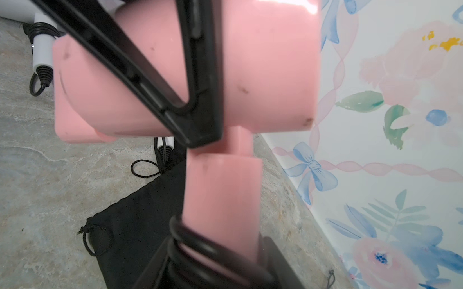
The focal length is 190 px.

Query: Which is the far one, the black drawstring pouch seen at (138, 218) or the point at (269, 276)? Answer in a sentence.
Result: I'd go with the black drawstring pouch seen at (138, 218).
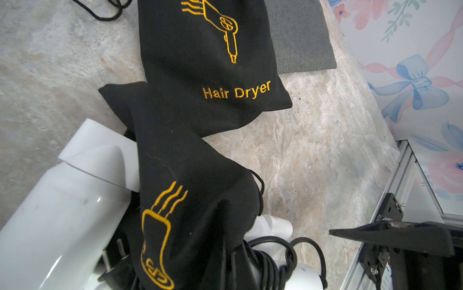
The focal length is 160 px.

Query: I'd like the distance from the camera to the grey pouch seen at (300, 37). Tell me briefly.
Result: 32.2 cm from the camera.
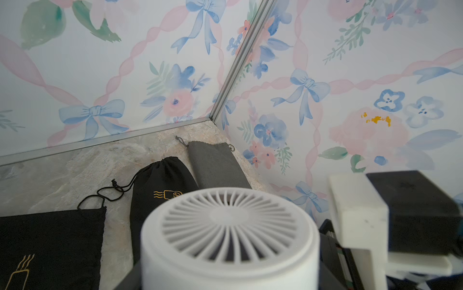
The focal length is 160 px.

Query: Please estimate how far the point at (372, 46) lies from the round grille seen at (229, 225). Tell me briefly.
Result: Around 63.3 cm, point to point.
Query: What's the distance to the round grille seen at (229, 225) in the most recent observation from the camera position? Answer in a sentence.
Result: Its depth is about 6.9 cm.
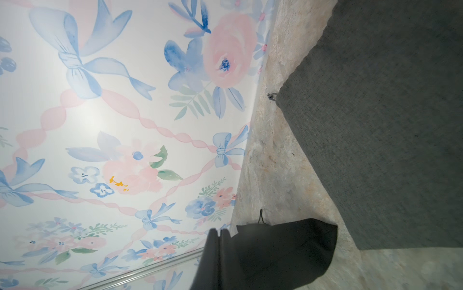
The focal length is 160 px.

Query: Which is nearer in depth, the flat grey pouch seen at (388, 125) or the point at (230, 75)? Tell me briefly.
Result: Going with the flat grey pouch seen at (388, 125).
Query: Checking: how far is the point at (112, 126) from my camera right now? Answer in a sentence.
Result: It's about 36.1 cm away.
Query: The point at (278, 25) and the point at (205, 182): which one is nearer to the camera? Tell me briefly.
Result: The point at (278, 25), it seems.
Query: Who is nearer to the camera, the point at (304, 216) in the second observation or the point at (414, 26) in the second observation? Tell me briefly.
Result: Looks like the point at (304, 216) in the second observation.
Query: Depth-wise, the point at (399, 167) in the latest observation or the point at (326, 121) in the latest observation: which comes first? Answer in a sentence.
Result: It looks like the point at (399, 167) in the latest observation is nearer.
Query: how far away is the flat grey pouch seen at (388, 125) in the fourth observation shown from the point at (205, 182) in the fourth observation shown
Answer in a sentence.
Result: My estimate is 48.1 cm.
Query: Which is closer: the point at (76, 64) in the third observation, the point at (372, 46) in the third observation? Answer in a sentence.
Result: The point at (76, 64) in the third observation is closer.
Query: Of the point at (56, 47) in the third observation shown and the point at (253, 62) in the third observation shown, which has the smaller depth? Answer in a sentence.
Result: That would be the point at (56, 47) in the third observation shown.
